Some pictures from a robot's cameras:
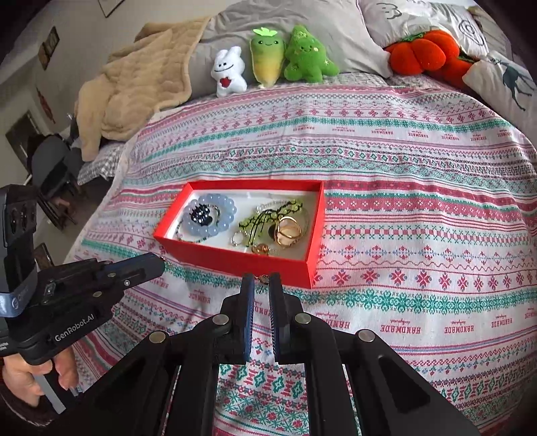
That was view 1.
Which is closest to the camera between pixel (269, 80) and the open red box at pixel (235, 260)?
The open red box at pixel (235, 260).
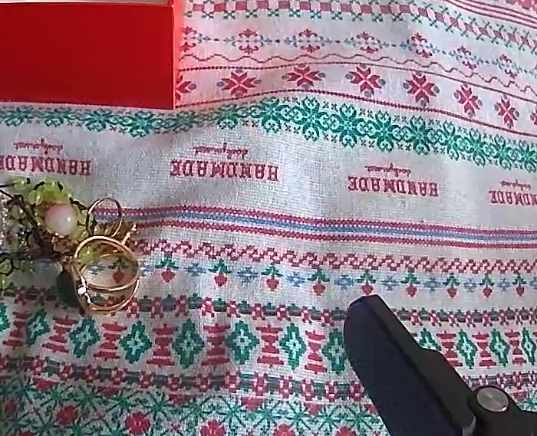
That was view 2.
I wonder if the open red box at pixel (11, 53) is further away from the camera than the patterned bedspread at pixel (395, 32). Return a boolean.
False
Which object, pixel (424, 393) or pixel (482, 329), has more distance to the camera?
Pixel (482, 329).
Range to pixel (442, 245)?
Approximately 18.9 centimetres.
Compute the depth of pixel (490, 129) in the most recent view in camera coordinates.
Approximately 21.7 centimetres.
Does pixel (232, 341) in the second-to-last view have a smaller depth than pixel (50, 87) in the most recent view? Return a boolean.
True
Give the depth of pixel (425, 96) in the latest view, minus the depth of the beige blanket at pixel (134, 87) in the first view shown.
-47.3 centimetres.
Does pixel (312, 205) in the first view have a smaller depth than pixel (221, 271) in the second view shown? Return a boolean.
False
